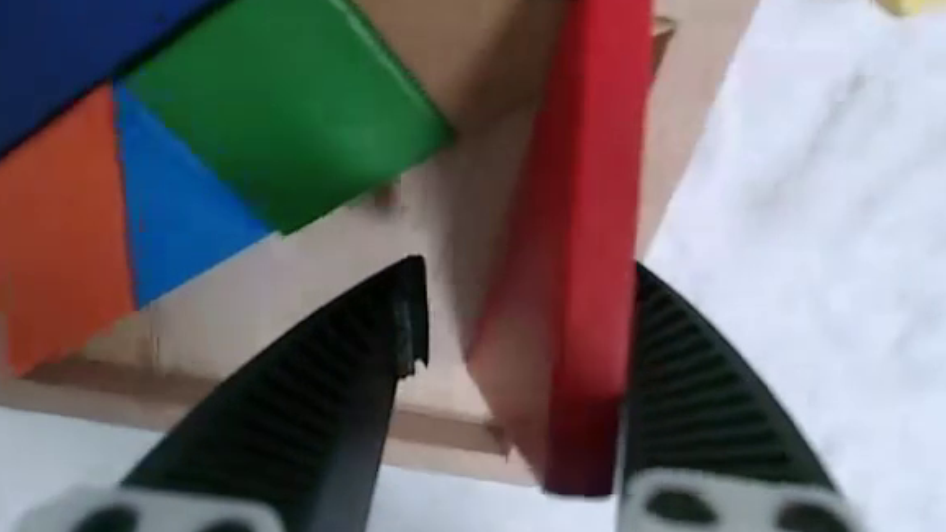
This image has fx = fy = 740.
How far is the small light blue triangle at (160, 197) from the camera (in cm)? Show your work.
Actual size ~ 3.1 cm
Edge pixels: (116, 120), (203, 270)
Apparent size = sqrt((203 - 116)**2 + (270 - 120)**2) = 173 px
Depth = focal length * actual size / apparent size = 740 * 3.1 / 173 = 13.3 cm
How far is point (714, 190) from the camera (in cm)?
12.9
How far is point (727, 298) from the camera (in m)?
0.142
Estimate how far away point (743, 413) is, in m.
0.092
